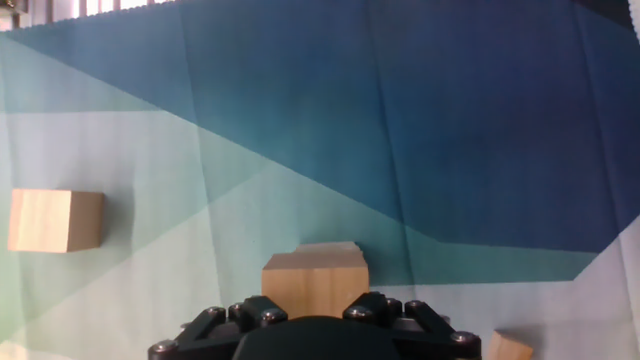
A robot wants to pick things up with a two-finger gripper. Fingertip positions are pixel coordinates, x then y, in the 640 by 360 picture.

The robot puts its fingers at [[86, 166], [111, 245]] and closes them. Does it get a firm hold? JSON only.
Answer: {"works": false, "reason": "slips"}

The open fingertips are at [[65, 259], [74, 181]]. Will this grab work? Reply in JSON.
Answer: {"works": true}

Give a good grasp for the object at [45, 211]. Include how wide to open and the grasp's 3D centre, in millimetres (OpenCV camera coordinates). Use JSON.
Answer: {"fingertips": [[47, 181], [71, 259]], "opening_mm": 86, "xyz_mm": [-272, 46, 469]}

